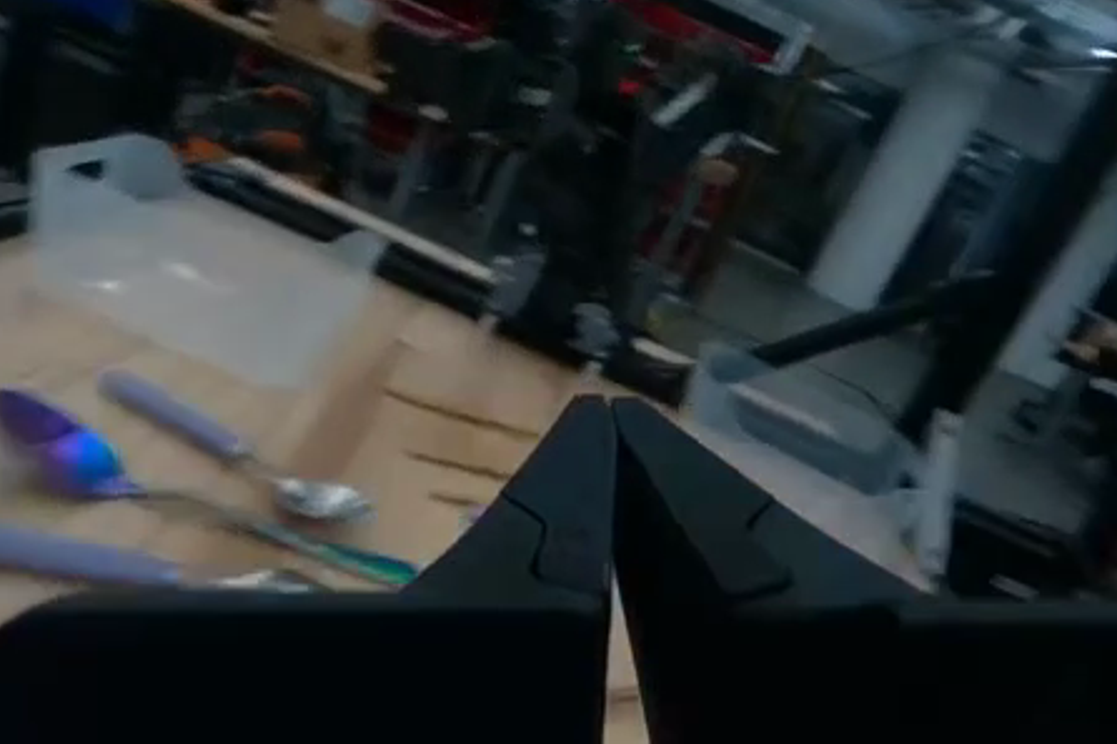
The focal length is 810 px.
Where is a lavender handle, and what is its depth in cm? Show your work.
Pixel: (141, 394)
Edges: (104, 376), (247, 455)
Span in the image = √((247 - 104)² + (455 - 376)²) = 163 px
True span ≈ 9.1 cm
Depth = focal length × true span / span in the image = 810 × 9.1 / 163 = 45.2 cm
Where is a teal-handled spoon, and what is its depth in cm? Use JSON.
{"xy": [68, 454], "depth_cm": 34.3}
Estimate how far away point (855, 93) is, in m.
4.772
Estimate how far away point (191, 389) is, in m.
0.465
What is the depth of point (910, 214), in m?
4.900
